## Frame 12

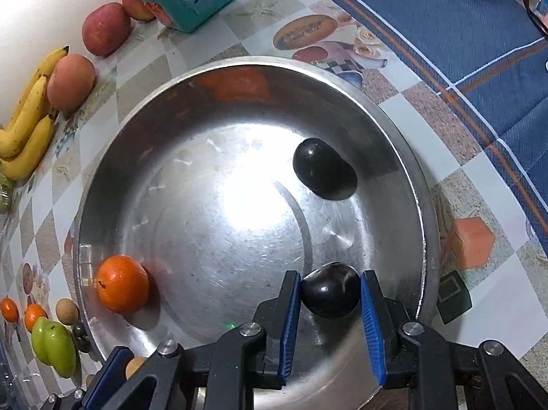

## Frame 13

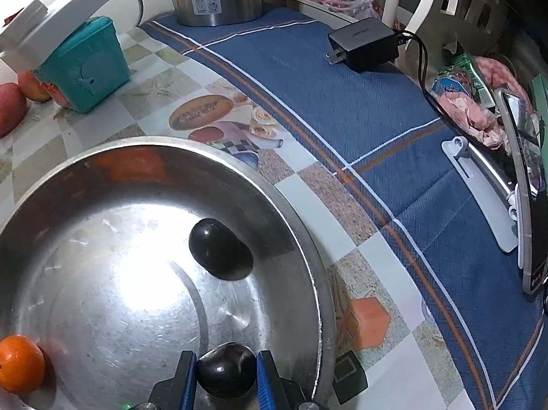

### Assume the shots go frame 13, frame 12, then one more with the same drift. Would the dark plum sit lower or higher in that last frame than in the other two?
Higher

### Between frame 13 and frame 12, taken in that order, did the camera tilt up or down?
Down

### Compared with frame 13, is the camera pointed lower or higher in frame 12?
Lower

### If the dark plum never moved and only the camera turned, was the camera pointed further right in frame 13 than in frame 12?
Yes

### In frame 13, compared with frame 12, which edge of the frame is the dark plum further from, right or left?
Right

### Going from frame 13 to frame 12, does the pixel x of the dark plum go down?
No

